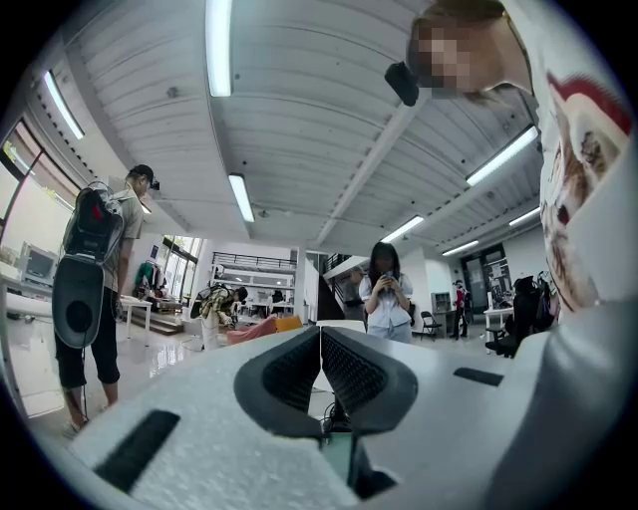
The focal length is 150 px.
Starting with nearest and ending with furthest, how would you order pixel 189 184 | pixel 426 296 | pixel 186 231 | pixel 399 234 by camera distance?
pixel 189 184
pixel 399 234
pixel 186 231
pixel 426 296

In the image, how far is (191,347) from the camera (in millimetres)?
2154

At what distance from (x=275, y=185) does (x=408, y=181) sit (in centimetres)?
222.1

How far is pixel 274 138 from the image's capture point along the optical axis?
1.57 m

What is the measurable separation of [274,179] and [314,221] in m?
1.46

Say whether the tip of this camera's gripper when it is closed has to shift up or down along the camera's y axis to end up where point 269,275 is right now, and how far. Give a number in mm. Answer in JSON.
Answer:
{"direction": "down", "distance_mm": 538}

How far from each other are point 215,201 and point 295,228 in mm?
1968

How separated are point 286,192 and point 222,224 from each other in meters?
2.20

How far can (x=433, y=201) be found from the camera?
2438mm

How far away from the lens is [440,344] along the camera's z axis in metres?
3.03

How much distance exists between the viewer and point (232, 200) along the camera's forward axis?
267.7 centimetres

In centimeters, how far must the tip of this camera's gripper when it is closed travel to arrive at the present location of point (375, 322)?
117.1

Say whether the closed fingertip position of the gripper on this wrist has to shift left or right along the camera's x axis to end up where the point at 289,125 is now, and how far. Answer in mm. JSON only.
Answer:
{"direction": "left", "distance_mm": 327}

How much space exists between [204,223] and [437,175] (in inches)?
206.08

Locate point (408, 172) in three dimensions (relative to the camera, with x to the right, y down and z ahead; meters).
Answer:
(1.397, -1.246, 1.928)

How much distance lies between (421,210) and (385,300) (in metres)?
2.68

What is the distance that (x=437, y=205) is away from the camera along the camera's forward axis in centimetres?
252.9

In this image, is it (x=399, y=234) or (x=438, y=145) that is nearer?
(x=438, y=145)

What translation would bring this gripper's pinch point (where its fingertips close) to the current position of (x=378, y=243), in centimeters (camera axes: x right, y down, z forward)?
(54.3, -14.5, 118.3)

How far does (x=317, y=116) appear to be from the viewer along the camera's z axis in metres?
1.30

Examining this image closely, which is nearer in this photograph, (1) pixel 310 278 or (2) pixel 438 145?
(2) pixel 438 145

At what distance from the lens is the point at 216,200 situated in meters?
2.64

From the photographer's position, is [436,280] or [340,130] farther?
[436,280]

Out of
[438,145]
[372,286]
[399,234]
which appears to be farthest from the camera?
[399,234]

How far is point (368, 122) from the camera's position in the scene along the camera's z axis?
1319 mm

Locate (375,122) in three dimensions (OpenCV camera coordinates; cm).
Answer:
(65.8, -149.6, 130.6)

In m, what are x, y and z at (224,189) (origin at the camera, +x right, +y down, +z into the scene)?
(-1.693, -1.175, 2.369)
